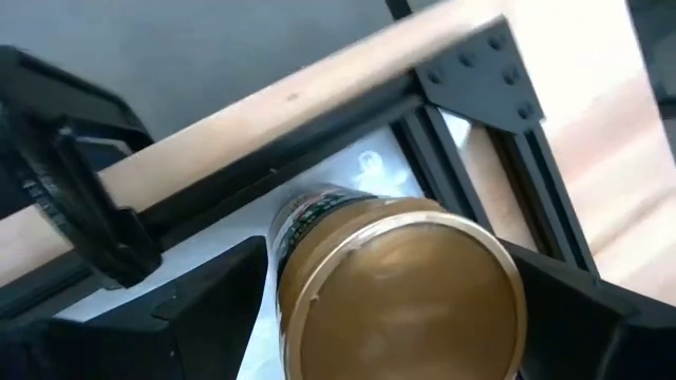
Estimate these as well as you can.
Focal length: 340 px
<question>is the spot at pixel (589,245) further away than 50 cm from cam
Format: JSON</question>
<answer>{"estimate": false}</answer>
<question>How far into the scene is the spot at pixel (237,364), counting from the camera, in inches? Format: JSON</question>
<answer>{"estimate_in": 3.3}</answer>
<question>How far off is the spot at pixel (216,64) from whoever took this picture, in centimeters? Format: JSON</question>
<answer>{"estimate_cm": 80.7}</answer>
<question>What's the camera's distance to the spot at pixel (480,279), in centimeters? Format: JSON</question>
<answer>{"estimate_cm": 8.4}</answer>
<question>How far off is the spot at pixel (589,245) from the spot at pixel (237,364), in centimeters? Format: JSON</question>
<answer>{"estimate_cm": 24.1}</answer>
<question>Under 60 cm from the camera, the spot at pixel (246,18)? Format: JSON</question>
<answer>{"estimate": false}</answer>
